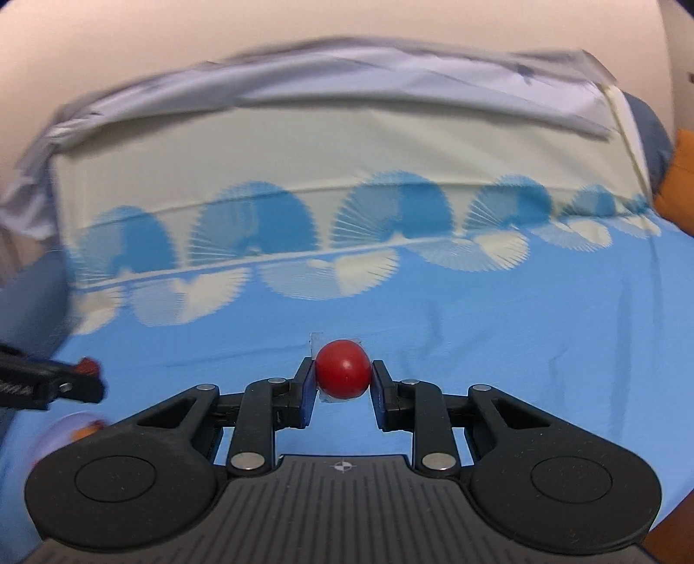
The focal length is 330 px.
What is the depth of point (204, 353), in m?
0.463
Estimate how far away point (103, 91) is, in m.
0.498
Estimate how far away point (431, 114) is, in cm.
60.6
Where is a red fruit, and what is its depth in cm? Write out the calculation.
Pixel: (343, 367)
Edges: (343, 339), (343, 399)
Size in the image = 399 - 339 = 60 px
Actual size ≈ 2.5 cm
Distance = focal length · actual size / size in the image = 330 · 2.5 / 60 = 13.8 cm
